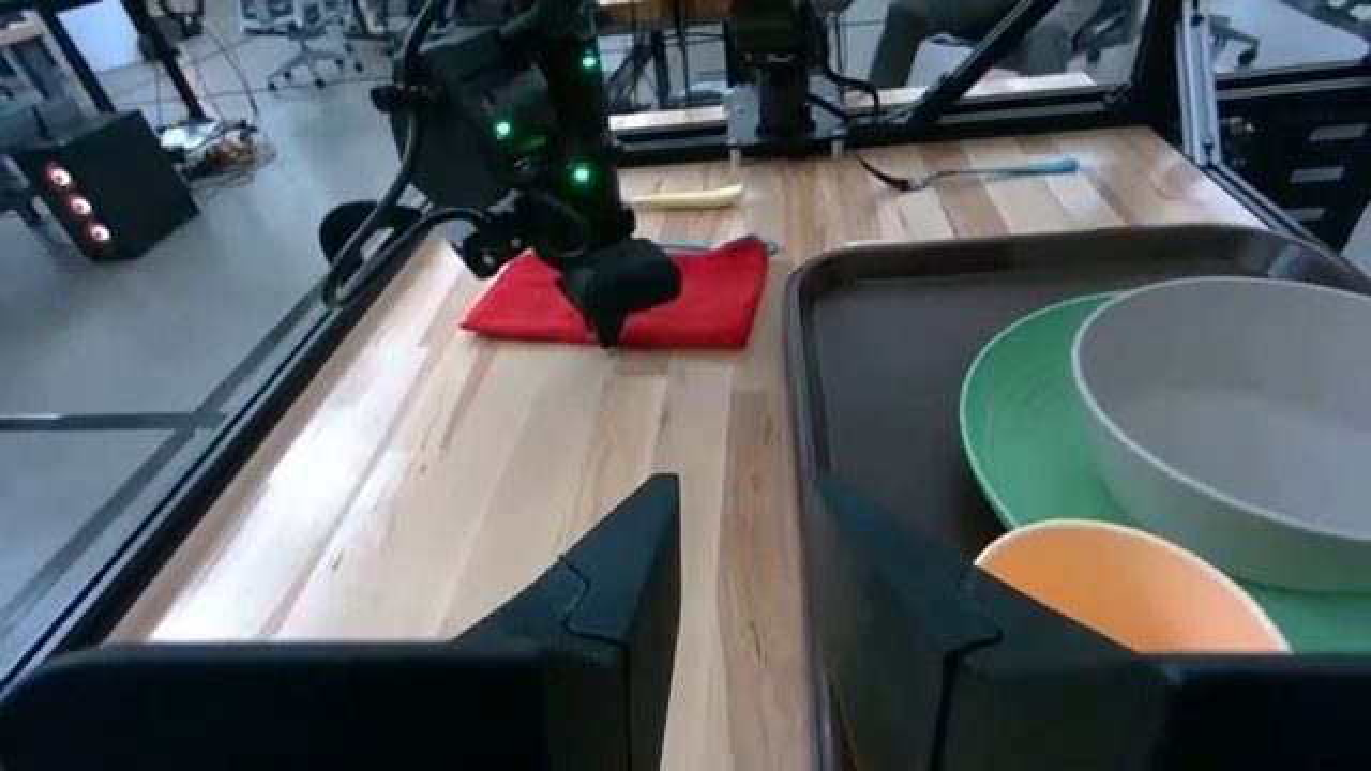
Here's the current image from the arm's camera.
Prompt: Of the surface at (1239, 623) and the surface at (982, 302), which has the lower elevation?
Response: the surface at (982, 302)

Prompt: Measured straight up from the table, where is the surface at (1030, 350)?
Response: 29 mm

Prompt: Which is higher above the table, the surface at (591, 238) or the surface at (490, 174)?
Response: the surface at (490, 174)

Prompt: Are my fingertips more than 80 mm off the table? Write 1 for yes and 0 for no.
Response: 1

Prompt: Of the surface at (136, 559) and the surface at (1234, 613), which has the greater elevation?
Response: the surface at (1234, 613)

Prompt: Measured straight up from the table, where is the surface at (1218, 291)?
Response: 72 mm

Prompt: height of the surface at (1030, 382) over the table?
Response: 20 mm

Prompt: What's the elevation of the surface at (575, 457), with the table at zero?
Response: 0 mm

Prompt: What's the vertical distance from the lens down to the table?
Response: 288 mm

